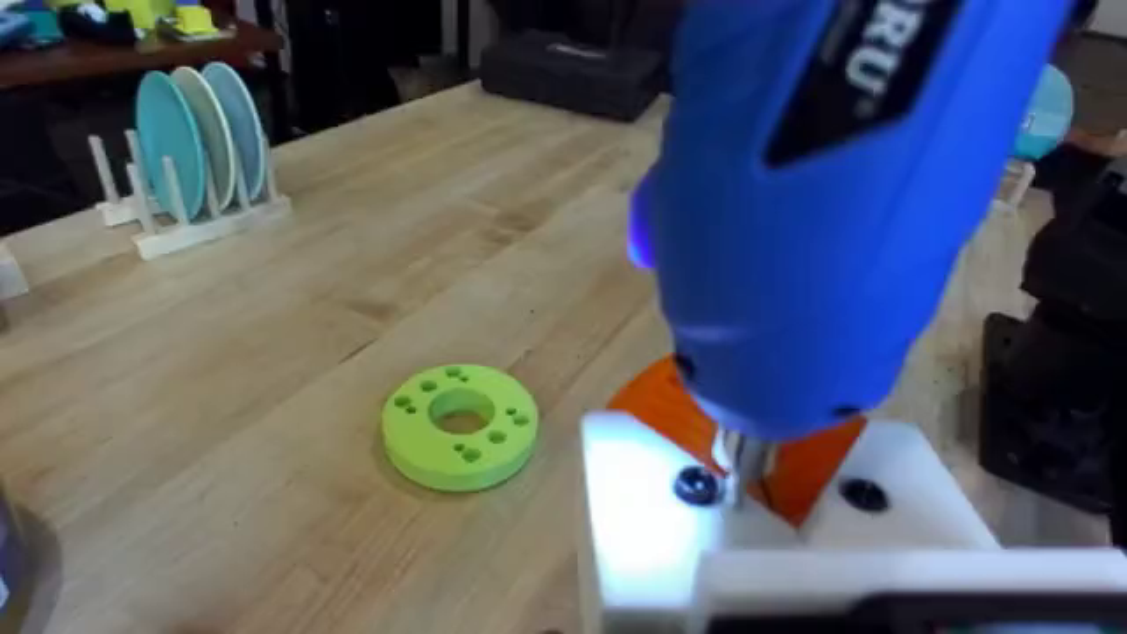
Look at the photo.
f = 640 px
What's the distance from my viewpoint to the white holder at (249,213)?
approximately 54.5 centimetres
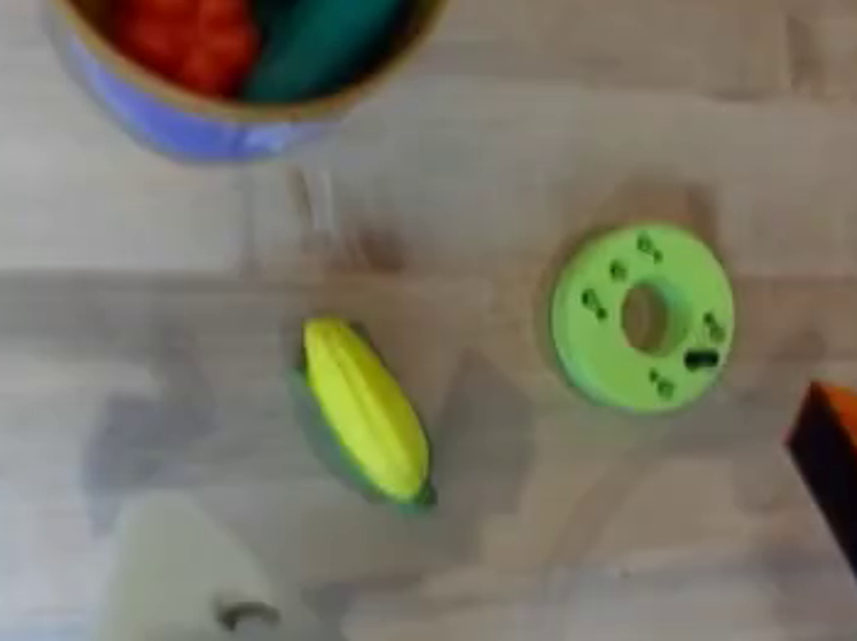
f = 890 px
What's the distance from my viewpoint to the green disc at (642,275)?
approximately 41.7 centimetres
